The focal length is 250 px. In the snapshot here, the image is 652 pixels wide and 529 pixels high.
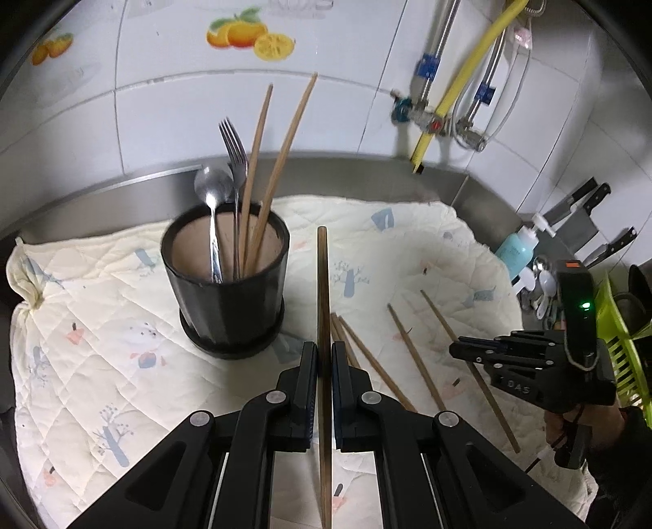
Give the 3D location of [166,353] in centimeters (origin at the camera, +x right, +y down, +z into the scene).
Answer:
(-16.3, 7.2, 21.0)

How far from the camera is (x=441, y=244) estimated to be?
16.65 inches

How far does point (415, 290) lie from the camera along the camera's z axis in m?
0.344

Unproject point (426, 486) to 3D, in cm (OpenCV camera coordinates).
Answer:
(2.5, 5.0, 4.3)

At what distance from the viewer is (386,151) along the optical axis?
37.2 cm

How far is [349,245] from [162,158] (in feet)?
0.940

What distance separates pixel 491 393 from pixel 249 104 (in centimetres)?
46.7

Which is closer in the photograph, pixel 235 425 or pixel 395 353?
pixel 235 425

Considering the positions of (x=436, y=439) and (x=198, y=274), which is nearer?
(x=436, y=439)

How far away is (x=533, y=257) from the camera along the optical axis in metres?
0.518

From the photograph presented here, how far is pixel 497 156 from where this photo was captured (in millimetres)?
414

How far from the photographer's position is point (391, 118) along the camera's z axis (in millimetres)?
323

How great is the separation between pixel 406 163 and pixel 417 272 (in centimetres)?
19.0

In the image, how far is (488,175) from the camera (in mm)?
455

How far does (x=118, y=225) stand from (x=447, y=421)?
0.353 m

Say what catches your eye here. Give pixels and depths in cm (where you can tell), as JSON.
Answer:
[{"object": "fork", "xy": [232, 138], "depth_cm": 19.0}, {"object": "green rack", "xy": [619, 354]}, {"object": "yellow hose", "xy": [460, 77]}, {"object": "wooden chopstick", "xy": [322, 285]}, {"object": "spoon", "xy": [208, 187], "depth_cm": 20.3}, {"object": "blue bottle", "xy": [515, 252], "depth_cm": 38.2}]

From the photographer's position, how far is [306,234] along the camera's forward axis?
0.354 metres
